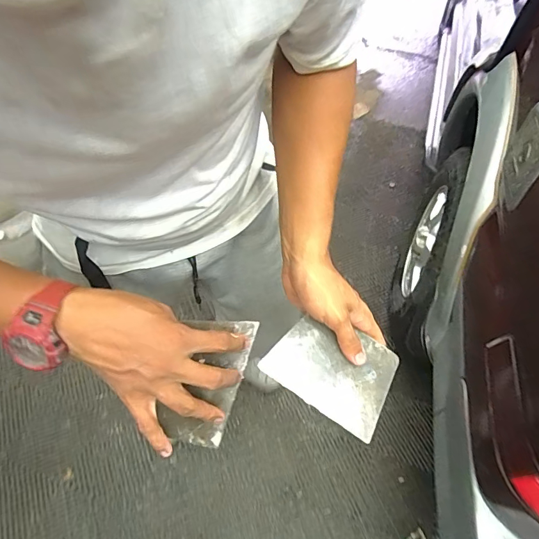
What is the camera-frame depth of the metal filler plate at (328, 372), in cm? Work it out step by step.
Opposite edges: (260, 359), (373, 436)
True size parallel to the image plane: about 15.3 cm
Size in pixels = sqrt((373 - 260)^2 + (436 - 359)^2) = 137 px
Focal length: about 400 px
Depth = focal length * true size / size in pixels = 400 * 15.3 / 137 = 44.7 cm
